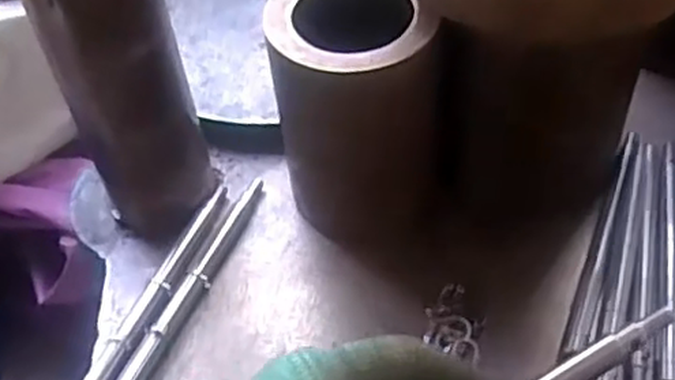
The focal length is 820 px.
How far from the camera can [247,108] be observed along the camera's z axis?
530 mm

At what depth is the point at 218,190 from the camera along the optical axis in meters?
0.506

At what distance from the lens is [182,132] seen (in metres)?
0.461

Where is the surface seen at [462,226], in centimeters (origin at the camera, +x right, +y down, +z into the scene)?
(7.1, 2.1, 46.0)

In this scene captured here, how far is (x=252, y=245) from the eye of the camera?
48.3 cm

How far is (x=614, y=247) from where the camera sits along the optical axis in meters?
0.449

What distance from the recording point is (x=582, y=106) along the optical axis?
1.428ft

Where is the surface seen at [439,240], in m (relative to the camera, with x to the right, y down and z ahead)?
(0.058, 0.029, 0.462)

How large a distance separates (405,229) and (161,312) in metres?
0.142

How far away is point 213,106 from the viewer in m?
0.527

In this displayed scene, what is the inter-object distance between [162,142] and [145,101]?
0.105ft

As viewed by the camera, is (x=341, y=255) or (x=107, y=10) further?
(x=341, y=255)

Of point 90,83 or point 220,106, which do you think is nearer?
point 90,83

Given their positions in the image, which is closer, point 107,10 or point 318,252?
point 107,10

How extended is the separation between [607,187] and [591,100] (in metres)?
0.068

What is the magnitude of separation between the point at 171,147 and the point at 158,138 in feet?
0.039

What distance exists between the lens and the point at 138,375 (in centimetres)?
42.3

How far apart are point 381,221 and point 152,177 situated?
0.432ft

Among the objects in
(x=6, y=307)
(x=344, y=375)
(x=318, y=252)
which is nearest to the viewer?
(x=344, y=375)

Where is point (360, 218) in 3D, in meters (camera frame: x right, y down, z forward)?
(0.013, 0.016, 0.466)

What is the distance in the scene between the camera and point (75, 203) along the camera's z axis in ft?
1.684

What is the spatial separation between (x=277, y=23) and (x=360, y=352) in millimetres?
181

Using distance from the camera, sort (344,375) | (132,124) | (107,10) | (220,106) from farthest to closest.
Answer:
(220,106), (132,124), (107,10), (344,375)
